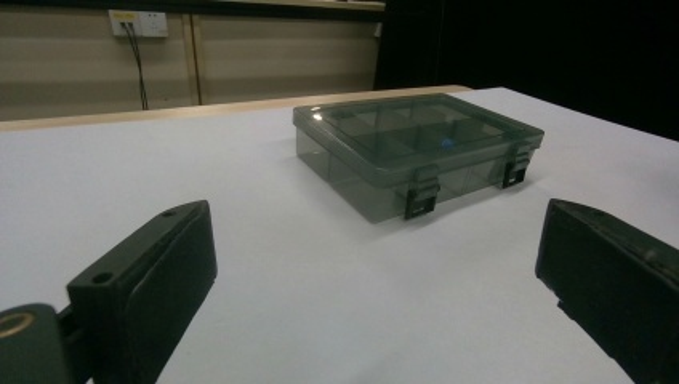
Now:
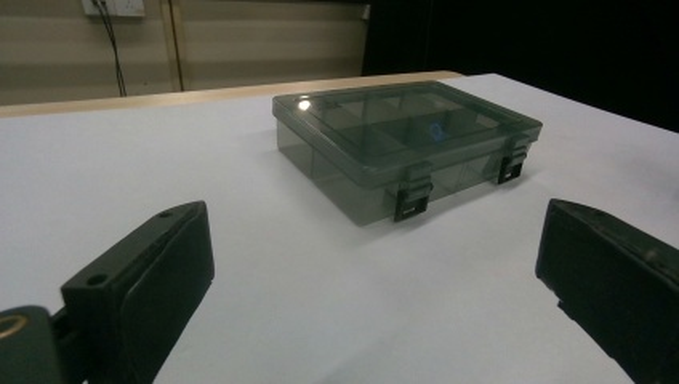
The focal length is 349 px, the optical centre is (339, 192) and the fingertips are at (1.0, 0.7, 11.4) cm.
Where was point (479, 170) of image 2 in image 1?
[484, 175]
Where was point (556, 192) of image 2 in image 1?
[558, 196]
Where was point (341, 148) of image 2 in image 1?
[356, 152]
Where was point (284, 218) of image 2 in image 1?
[302, 217]
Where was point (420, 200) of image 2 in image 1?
[428, 200]
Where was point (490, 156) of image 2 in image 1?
[495, 161]
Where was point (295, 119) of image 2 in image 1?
[314, 127]
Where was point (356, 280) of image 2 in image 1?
[369, 270]
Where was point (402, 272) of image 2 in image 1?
[411, 264]
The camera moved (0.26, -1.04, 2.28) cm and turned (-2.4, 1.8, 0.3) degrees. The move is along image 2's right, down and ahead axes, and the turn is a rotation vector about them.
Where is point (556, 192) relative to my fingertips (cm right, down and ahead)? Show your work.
In image 1: (558, 196)
Lens distortion: small
Without the rotation = (558, 196) rotated by (2.4, -1.8, -0.3) degrees = (543, 180)
Parallax in x = 543 - 556 = -13 px
Pixels from centre = 543 - 339 = 204 px
Depth = (focal length * move right - pixels from centre * move ahead) / parallax = (349 * 0.26 - 204 * 2.28) / (-13) = (90.74 - 465.12) / (-13) = -374.38 / (-13) = 28.8 cm
Right of the camera = (x - centre x) * depth / focal length = (556 - 339) * 28.8 / 349 = 17.9 cm
Down from the camera = (y - centre y) * depth / focal length = (192 - 192) * 28.8 / 349 = 0.0 cm
Offset = (right, down, depth) - fingertips = (17.9, 0.0, 28.8) - (1.0, 0.7, 11.4) = (16.9, -0.7, 17.4) cm
Would closing now pinch that exact spot? no
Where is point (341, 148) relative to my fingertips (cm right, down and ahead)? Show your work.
In image 1: (356, 152)
Lens distortion: small
Without the rotation = (356, 152) rotated by (2.4, -1.8, -0.3) degrees = (345, 137)
Parallax in y = 137 - 148 = -11 px
Pixels from centre = 137 - 192 = -55 px
Depth = (focal length * move down - pixels from centre * move ahead) / parallax = (349 * (-1.04) - (-55) * 2.28) / (-11) = (-362.96 - (-125.4)) / (-11) = -237.56 / (-11) = 21.6 cm
Right of the camera = (x - centre x) * depth / focal length = (341 - 339) * 21.6 / 349 = 0.1 cm
Down from the camera = (y - centre y) * depth / focal length = (148 - 192) * 21.6 / 349 = -2.7 cm
Offset = (right, down, depth) - fingertips = (0.1, -2.7, 21.6) - (1.0, 0.7, 11.4) = (-0.9, -3.4, 10.2) cm
Would closing now pinch that exact spot? no
